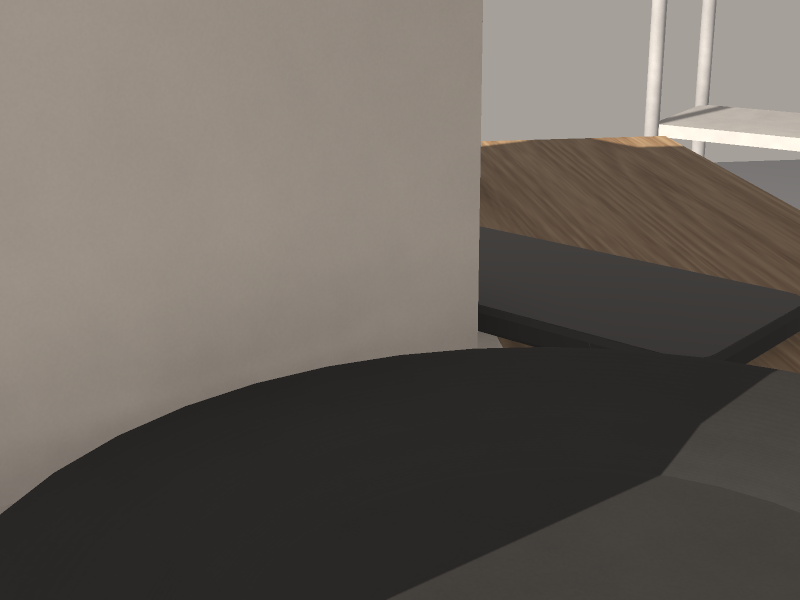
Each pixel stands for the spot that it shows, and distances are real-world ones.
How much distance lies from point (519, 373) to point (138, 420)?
0.298 ft

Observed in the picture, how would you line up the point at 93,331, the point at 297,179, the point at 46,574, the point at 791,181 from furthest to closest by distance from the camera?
the point at 791,181 → the point at 297,179 → the point at 93,331 → the point at 46,574

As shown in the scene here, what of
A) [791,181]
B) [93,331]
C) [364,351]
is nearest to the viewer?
[93,331]

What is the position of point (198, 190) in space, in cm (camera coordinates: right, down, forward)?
(-4.5, -2.4, 26.1)

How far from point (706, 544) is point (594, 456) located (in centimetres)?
3.9

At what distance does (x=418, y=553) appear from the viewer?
223mm

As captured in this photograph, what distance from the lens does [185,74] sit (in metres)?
0.25

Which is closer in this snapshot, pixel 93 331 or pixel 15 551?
pixel 15 551

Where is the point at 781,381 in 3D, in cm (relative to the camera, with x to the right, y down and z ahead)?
(9.0, 1.9, 27.7)

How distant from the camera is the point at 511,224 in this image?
1.548ft

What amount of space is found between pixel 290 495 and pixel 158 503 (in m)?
0.03

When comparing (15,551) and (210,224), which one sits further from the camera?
(210,224)

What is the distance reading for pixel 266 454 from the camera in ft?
0.82

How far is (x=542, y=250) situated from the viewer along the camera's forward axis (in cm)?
40.3

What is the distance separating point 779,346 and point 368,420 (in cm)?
14.0

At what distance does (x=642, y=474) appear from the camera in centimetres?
25.3

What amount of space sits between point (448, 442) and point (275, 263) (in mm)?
60

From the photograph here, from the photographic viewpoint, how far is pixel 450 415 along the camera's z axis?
0.27 metres

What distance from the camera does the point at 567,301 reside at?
1.151 ft

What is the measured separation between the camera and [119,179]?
0.25m

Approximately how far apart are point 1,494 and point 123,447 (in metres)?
0.03

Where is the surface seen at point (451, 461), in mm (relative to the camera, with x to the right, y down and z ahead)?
(11, 35, 257)
